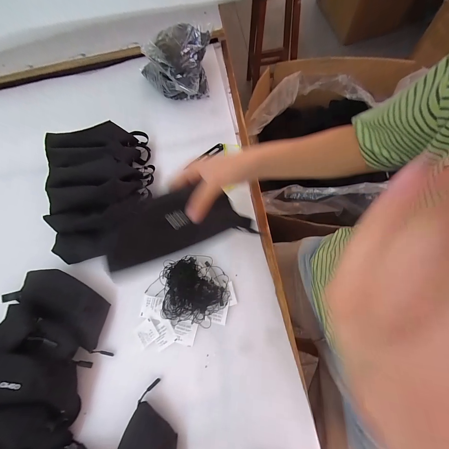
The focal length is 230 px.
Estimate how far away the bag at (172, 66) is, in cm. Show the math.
Opposite edges: (177, 24), (176, 100)
Actual size ≈ 18.6 cm
Size in pixels = √((177 − 176)² + (100 − 24)²) = 76 px
Distance from the camera = focal length × actual size / size in pixels = 230 × 18.6 / 76 = 56.3 cm
